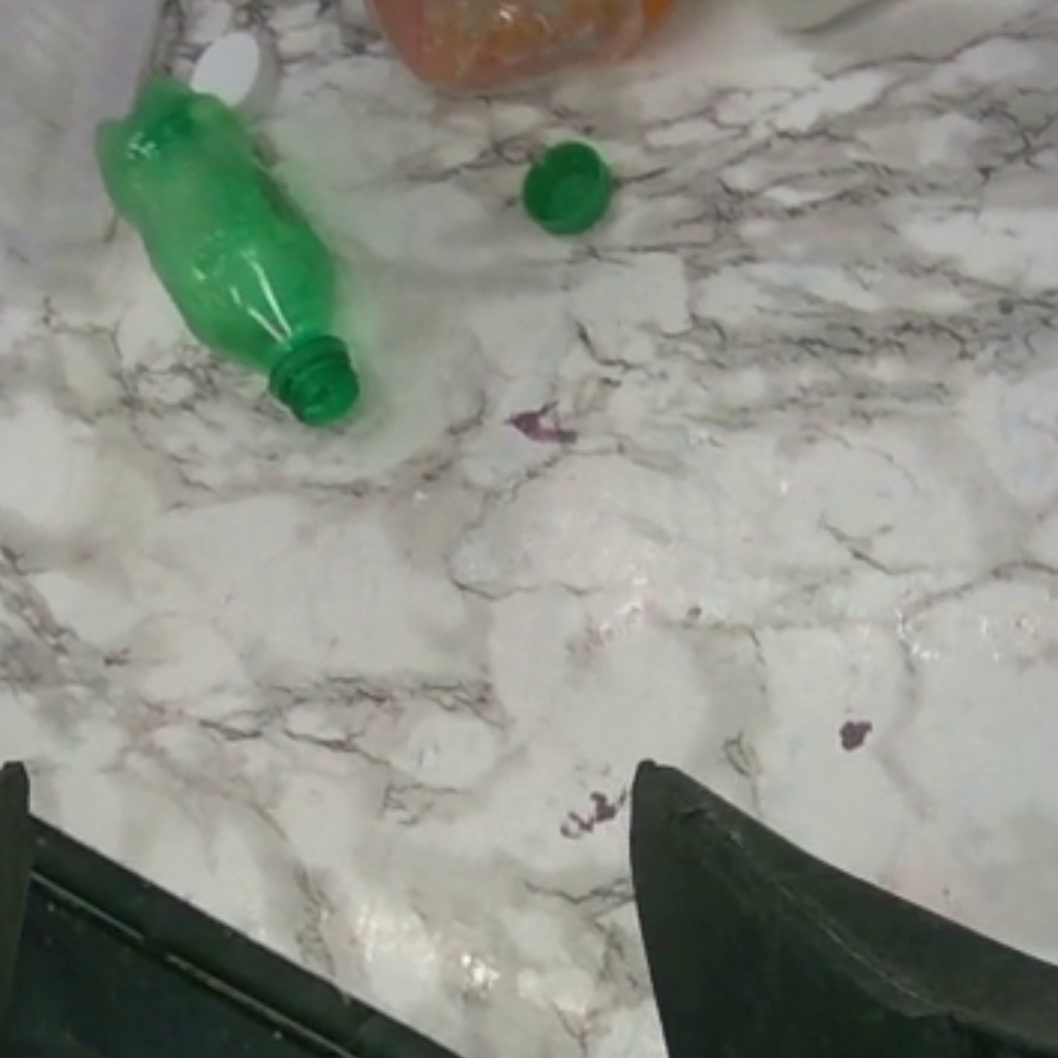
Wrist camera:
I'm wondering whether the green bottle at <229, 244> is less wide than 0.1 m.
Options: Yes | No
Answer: Yes
